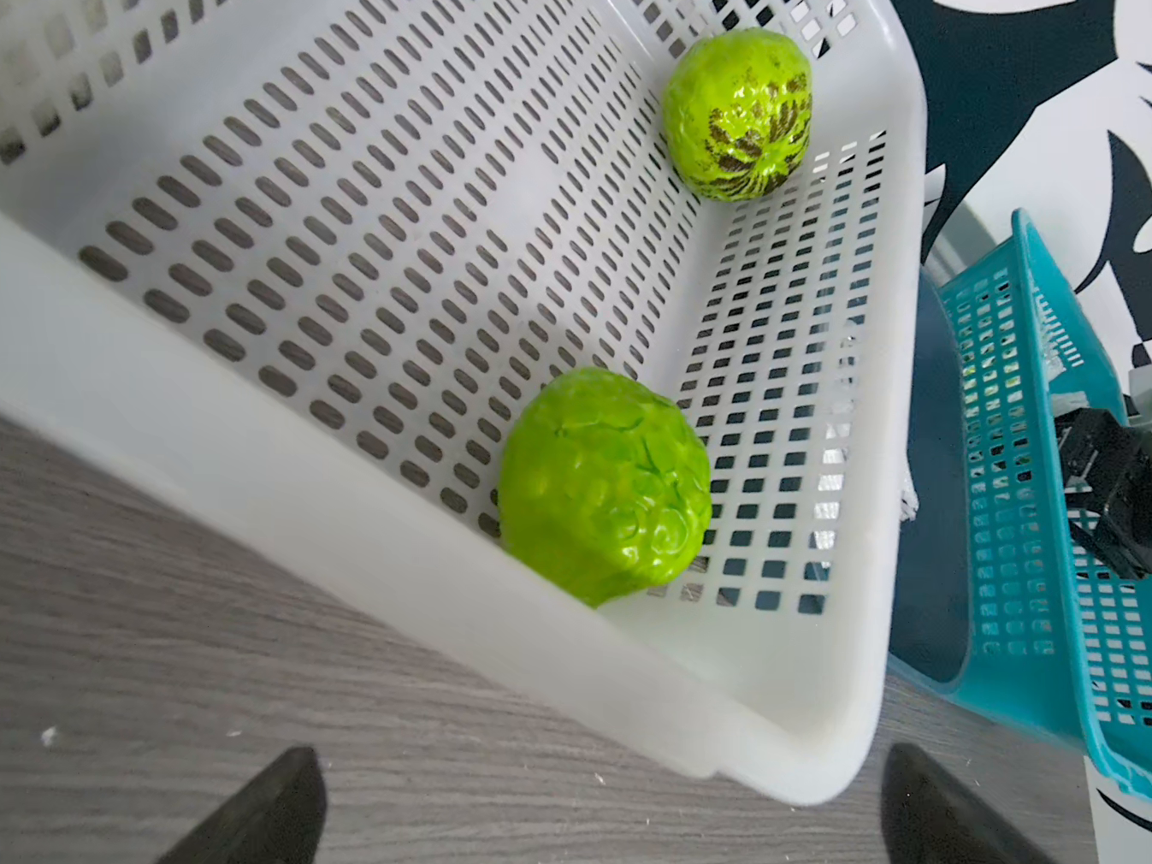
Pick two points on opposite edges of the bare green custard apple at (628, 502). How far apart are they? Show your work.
True size ≈ 6.6 cm
Edges: (512, 429), (699, 547)
Size in pixels = √((699 − 512)² + (547 − 429)²) = 221 px
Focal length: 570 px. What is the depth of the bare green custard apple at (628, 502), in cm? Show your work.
Depth = focal length × true size ÷ size in pixels = 570 × 6.6 ÷ 221 = 17.0 cm
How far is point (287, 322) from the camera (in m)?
0.18
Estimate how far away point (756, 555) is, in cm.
19.5
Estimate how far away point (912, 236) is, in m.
0.25
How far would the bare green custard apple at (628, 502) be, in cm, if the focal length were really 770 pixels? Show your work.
Depth = focal length × true size ÷ size in pixels = 770 × 6.6 ÷ 221 = 23.0 cm
